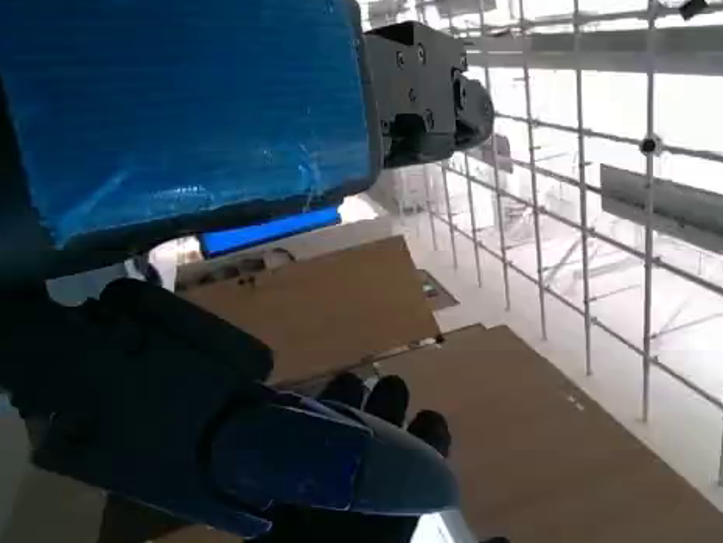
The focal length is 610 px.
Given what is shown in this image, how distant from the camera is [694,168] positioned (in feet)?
8.764

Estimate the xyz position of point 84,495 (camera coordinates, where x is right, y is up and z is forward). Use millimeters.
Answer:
(-1147, -929, 2507)

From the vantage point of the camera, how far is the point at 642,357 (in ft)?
9.941

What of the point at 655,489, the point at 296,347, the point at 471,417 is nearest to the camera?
the point at 655,489

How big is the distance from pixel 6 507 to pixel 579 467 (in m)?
2.062

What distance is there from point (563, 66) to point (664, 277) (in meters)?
1.222

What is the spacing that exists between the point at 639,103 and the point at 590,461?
5.474 ft

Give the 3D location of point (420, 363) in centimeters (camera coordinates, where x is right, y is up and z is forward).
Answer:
(31.5, -48.9, 321.6)

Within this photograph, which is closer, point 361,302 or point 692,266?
point 692,266

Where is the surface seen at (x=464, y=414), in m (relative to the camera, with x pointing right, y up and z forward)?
(0.477, -0.665, 2.788)

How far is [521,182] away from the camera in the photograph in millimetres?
3991

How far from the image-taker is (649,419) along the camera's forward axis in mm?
2762

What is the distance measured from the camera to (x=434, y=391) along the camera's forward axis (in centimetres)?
297.8

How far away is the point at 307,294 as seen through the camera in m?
3.628

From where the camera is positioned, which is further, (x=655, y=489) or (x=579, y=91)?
(x=579, y=91)

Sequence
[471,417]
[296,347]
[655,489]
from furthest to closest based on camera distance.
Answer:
[296,347] > [471,417] > [655,489]

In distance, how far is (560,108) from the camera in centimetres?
342.8

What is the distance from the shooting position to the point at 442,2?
413.3 cm

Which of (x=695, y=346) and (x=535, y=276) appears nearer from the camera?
(x=695, y=346)

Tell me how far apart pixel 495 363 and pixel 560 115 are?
1.459m

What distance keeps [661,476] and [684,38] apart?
173.7cm

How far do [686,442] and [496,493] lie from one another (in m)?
0.943

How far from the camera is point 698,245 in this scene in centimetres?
269.9
